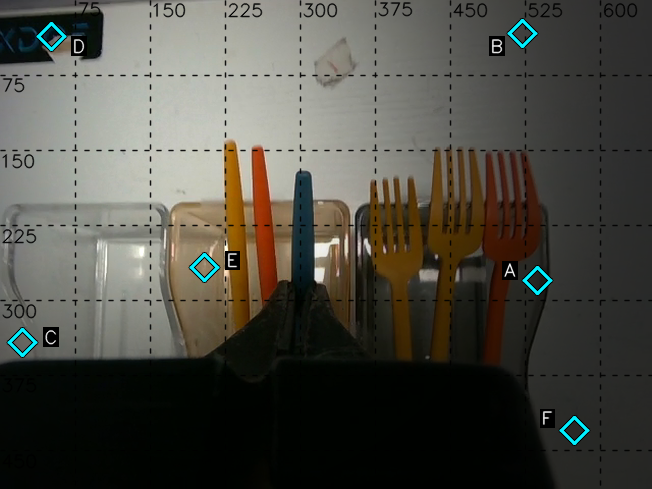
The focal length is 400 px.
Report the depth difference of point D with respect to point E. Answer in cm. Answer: 8.3 cm
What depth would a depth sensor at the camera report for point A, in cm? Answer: 19.0 cm
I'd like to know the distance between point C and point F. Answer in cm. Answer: 32.9 cm
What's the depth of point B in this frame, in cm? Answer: 23.9 cm
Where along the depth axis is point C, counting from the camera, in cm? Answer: 24.8 cm
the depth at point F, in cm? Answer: 21.6 cm
